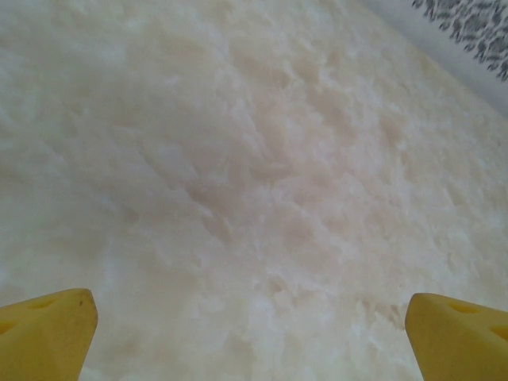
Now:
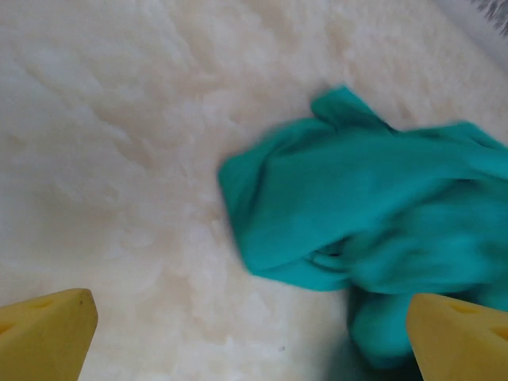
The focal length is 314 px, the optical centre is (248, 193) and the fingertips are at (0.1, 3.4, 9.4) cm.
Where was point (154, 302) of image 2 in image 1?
[220, 364]
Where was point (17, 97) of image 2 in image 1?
[138, 180]
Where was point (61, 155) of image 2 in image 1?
[162, 227]
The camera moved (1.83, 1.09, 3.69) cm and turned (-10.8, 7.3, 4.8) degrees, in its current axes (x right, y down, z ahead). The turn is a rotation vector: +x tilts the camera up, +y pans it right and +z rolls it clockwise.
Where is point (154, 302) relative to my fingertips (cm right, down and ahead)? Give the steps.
In image 1: (220, 364)
Lens distortion: small
With the camera's turn undone = (220, 364) rotated by (10.8, -7.3, -4.8) degrees = (194, 299)
Shift in x = 194 - 154 = 40 px
Pixels from centre = 194 - 248 = -54 px
Depth = (focal length * move right - pixels from centre * move ahead) / shift = (314 * 1.83 - (-54) * 3.69) / 40 = (574.62 - (-199.26)) / 40 = 773.88 / 40 = 19.3 cm
Right of the camera = (x - centre x) * depth / focal length = (154 - 248) * 19.3 / 314 = -5.8 cm
Down from the camera = (y - centre y) * depth / focal length = (302 - 193) * 19.3 / 314 = 6.7 cm
Offset = (right, down, depth) - fingertips = (-5.8, 6.7, 19.3) - (0.1, 3.4, 9.4) = (-5.9, 3.3, 9.9) cm
Would closing now pinch that exact spot? no
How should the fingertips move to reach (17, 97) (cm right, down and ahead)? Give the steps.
In image 1: (138, 180)
Lens distortion: small
With the camera's turn undone = (138, 180) rotated by (10.8, -7.3, -4.8) degrees = (84, 129)
Shift in x = 84 - 17 = 67 px
Pixels from centre = 84 - 248 = -164 px
Depth = (focal length * move right - pixels from centre * move ahead) / shift = (314 * 1.83 - (-164) * 3.69) / 67 = (574.62 - (-605.16)) / 67 = 1179.78 / 67 = 17.6 cm
Right of the camera ≈ -13.2 cm
Down from the camera ≈ -5.5 cm
Offset = (right, down, depth) - fingertips = (-13.2, -5.5, 17.6) - (0.1, 3.4, 9.4) = (-13.3, -8.9, 8.2) cm
Would closing now pinch that exact spot? no
